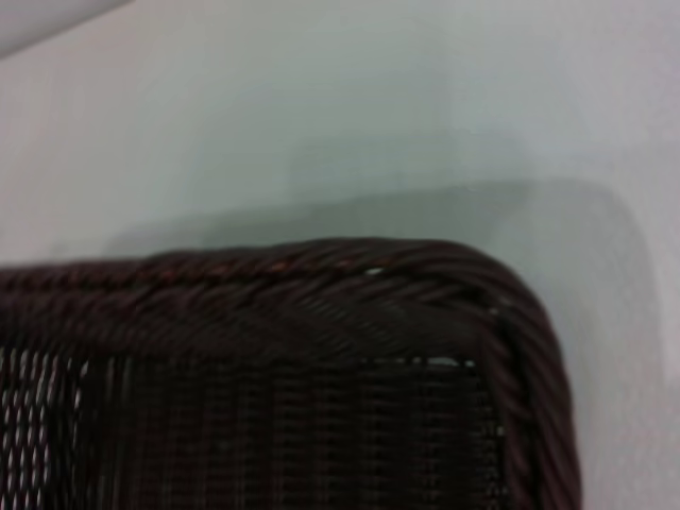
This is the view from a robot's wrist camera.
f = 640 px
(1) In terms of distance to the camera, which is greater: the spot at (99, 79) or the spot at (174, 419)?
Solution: The spot at (99, 79).
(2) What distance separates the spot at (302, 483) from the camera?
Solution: 27.3 cm.
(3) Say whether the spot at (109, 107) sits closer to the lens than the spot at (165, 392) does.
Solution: No.
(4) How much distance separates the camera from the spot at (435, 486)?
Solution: 24.8 cm.
